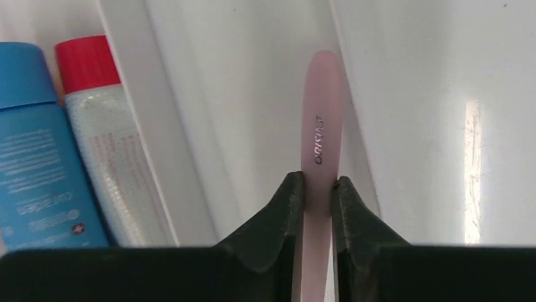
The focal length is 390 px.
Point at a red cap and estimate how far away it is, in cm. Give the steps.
Pixel: (88, 63)
Opposite edges: (59, 68), (112, 58)
Apparent span = sqrt((112 - 59)**2 + (68 - 58)**2) = 54 px
Real span ~ 2.0 cm
Depth = focal length * real span / apparent span = 390 * 2.0 / 54 = 14.4 cm
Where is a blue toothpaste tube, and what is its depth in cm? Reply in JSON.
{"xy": [14, 142], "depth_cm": 13.0}
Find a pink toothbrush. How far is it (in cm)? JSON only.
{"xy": [319, 128], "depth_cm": 13.8}
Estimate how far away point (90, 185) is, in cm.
15.0
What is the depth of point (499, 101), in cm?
16.1
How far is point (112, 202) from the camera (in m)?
0.149
